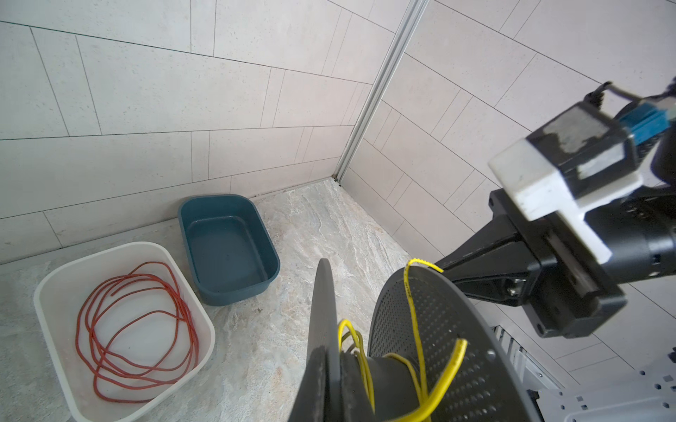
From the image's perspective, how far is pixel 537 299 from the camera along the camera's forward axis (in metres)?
0.18

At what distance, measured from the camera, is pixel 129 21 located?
12.56 inches

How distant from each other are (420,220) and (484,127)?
0.31m

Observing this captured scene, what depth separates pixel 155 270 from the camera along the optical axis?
0.44 m

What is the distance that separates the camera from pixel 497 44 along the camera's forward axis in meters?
0.57

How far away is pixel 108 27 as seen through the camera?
1.016 ft

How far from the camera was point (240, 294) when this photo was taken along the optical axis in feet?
1.43

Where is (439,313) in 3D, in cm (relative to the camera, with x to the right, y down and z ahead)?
(6.0, 4.4, 12.5)

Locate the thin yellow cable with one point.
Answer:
(411,304)

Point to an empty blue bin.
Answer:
[234, 292]

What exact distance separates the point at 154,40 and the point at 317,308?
0.45 metres

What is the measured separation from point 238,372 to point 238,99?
49.2 cm

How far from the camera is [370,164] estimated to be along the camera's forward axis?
2.885 ft

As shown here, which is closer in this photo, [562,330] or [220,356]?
[562,330]

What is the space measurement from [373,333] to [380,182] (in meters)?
0.72

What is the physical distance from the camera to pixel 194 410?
355 millimetres

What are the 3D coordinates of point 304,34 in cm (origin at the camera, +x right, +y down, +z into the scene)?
(-4.6, -37.4, 49.6)

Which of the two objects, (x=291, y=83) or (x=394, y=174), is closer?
(x=291, y=83)

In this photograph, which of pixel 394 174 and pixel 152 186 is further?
pixel 394 174

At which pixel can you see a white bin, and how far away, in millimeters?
(48, 292), 336 millimeters
